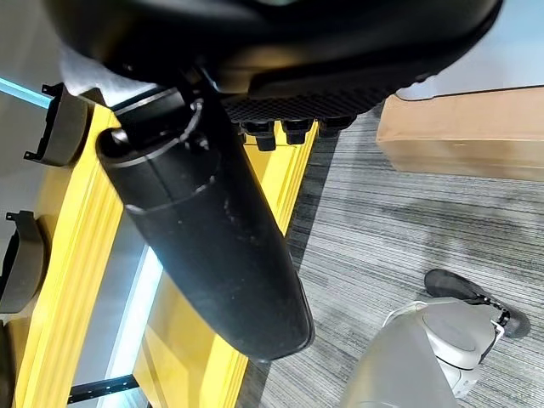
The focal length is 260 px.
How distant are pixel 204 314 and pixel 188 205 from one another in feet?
0.14

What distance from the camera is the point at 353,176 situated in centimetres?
76.6

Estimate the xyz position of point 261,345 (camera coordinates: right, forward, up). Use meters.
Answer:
(-0.004, 0.094, -0.049)

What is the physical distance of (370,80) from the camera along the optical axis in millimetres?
61

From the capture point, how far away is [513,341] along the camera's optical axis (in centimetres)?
48.5

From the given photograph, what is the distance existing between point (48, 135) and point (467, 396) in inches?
35.27

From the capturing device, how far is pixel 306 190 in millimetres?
866

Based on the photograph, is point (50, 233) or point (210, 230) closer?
point (210, 230)

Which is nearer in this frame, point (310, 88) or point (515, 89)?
point (310, 88)

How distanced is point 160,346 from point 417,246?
84.7cm

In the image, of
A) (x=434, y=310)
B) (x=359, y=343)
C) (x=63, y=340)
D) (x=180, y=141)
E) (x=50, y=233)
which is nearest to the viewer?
(x=180, y=141)

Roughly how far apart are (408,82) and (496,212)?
2.127 ft

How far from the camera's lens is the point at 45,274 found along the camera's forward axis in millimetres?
430

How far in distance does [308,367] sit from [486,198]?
616 millimetres

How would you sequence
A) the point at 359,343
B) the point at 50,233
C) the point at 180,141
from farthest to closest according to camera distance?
the point at 359,343, the point at 50,233, the point at 180,141

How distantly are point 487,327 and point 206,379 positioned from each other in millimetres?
650

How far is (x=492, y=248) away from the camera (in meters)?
0.53

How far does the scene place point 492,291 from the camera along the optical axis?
518 mm

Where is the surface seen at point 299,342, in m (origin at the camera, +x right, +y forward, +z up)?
(0.011, 0.102, -0.052)

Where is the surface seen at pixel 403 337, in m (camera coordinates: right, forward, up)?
(0.131, 0.256, -0.126)

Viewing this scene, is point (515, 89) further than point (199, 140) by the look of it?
Yes

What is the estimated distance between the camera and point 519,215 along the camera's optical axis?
0.51 m

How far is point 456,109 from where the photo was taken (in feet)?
1.53
